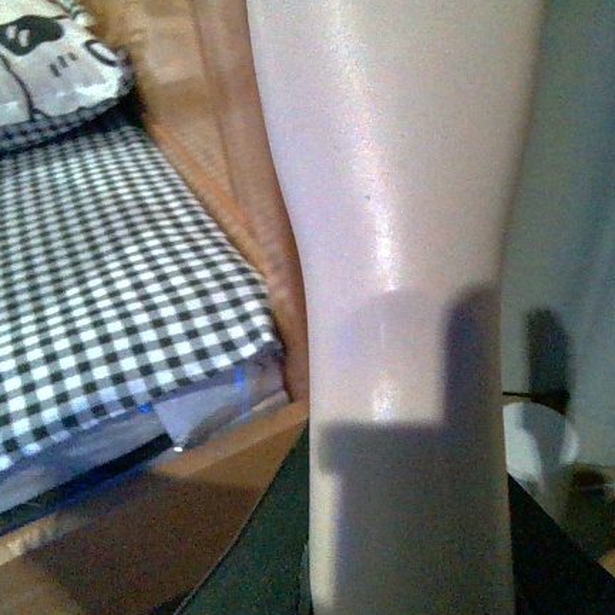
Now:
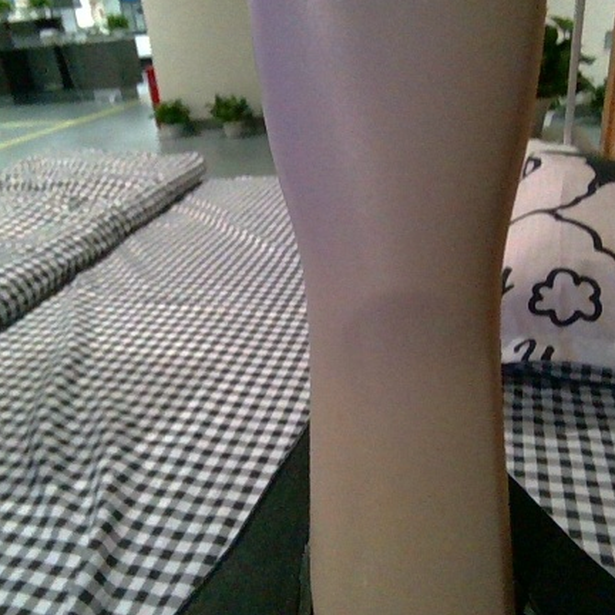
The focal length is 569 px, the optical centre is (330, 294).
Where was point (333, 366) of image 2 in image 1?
moved
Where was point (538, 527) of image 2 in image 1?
on the gripper
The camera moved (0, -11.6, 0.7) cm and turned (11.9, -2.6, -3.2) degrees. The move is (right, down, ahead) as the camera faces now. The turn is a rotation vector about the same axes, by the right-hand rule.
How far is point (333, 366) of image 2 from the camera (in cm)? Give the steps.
In image 1: it moved, so can't triangulate
Depth by eye ≈ 7.0 cm
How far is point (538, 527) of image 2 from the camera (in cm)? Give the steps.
In image 1: it moves with the camera, so can't triangulate
Depth by eye ≈ 7.2 cm
